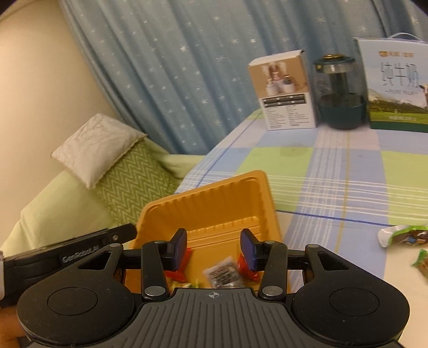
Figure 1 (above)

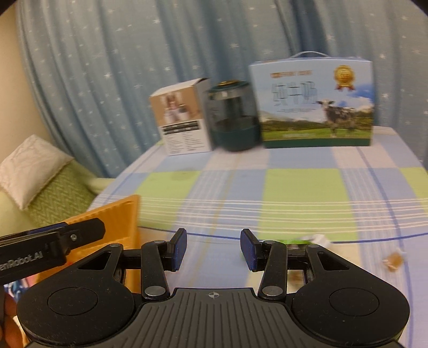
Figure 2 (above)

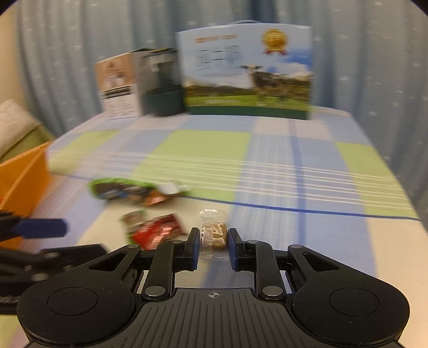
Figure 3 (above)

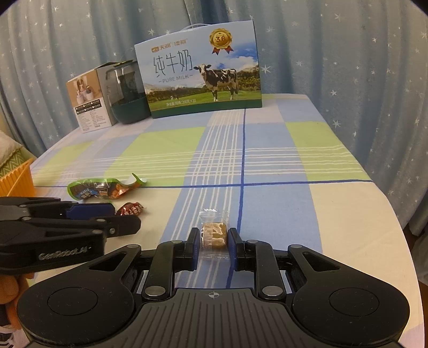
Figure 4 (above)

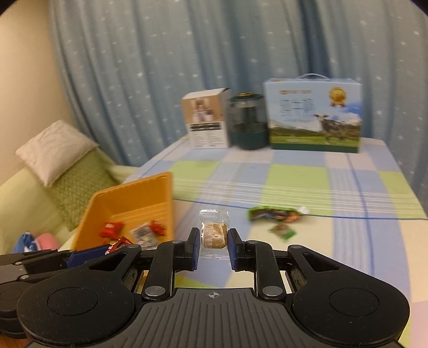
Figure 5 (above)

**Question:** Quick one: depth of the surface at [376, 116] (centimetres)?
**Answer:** Approximately 51.1 cm

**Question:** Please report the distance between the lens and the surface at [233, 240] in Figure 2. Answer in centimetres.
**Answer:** Approximately 28.3 cm

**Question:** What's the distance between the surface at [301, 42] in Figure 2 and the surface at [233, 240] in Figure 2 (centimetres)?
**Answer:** Approximately 57.2 cm

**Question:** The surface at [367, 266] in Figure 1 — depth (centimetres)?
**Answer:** Approximately 16.9 cm

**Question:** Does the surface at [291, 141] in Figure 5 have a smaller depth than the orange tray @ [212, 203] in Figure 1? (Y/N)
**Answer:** N

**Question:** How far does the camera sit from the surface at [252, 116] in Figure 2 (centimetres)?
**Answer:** Approximately 43.4 cm

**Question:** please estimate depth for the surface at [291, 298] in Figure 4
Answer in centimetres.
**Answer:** Approximately 5.3 cm

